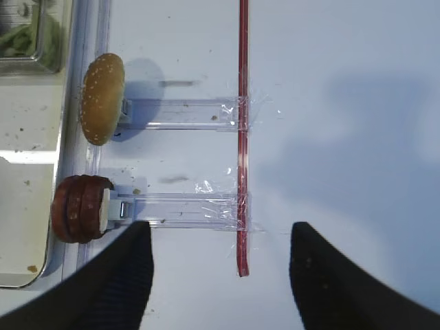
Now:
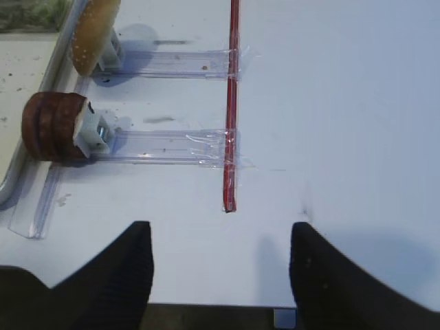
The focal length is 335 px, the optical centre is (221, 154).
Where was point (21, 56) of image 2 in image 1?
[27, 105]
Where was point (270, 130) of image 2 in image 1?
[280, 191]
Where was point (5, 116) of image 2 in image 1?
[27, 179]
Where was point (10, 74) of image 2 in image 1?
[21, 129]
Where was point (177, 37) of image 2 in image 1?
[184, 76]
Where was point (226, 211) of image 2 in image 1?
[240, 276]
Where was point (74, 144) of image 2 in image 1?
[101, 232]
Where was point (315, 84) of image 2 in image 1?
[326, 136]
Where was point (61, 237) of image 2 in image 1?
hidden
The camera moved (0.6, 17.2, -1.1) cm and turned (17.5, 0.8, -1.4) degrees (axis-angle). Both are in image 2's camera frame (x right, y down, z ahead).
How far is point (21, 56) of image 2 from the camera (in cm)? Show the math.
Match in image 1: (27, 105)
Lens distortion: small
Without the rotation = (27, 105) rotated by (-17.5, -0.8, 1.4) degrees = (21, 203)
Shift in y = 203 − 56 = 147 px
Pixels from centre = 203 − 154 = 49 px
Depth = (focal length × move down − pixels from centre × move ahead) ÷ shift = (335 × 17.2 − 49 × (-1.1)) ÷ 147 = (5762 − (-53.9)) ÷ 147 = 5815.9 ÷ 147 = 39.6 cm
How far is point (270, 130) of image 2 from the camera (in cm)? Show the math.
Match in image 1: (280, 191)
Lens distortion: small
Without the rotation = (280, 191) rotated by (-17.5, -0.8, 1.4) degrees = (278, 303)
Shift in y = 303 − 130 = 173 px
Pixels from centre = 303 − 154 = 149 px
Depth = (focal length × move down − pixels from centre × move ahead) ÷ shift = (335 × 17.2 − 149 × (-1.1)) ÷ 173 = (5762 − (-163.9)) ÷ 173 = 5925.9 ÷ 173 = 34.3 cm
